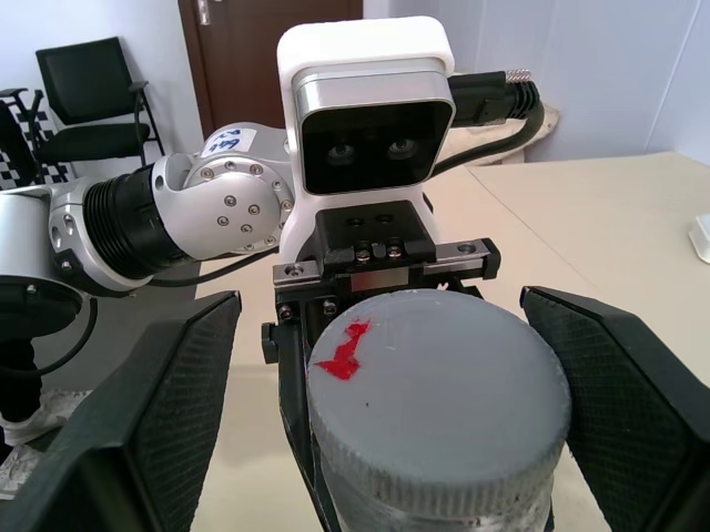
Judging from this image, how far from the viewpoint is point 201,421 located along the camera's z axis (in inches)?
2.97

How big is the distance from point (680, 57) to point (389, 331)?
980 millimetres

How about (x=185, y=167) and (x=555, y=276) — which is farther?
(x=555, y=276)

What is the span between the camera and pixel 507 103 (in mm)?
144

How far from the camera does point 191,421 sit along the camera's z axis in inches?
2.82

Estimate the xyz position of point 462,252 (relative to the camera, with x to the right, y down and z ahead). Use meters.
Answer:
(0.039, -0.004, 0.151)

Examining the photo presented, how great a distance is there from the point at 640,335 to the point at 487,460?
0.103 ft

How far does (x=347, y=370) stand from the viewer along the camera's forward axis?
81 millimetres

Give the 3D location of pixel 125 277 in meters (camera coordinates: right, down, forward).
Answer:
(-0.122, 0.008, 0.241)

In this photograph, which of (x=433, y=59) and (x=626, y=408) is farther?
(x=433, y=59)

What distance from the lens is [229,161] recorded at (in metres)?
0.210

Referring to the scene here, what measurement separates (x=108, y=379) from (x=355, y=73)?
87 millimetres

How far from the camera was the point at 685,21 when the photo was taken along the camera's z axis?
2.521ft

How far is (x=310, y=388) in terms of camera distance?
0.079m

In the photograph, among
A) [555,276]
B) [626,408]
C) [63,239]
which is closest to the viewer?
[626,408]

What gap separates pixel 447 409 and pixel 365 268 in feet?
0.210

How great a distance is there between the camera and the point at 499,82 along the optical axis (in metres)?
0.140

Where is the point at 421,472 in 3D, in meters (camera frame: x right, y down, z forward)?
(0.011, 0.031, 0.065)

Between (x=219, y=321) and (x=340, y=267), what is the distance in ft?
0.172

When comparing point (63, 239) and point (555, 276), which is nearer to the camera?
point (63, 239)

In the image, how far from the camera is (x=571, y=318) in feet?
0.259

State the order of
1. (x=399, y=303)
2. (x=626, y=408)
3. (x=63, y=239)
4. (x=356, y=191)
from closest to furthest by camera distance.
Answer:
(x=626, y=408)
(x=399, y=303)
(x=356, y=191)
(x=63, y=239)
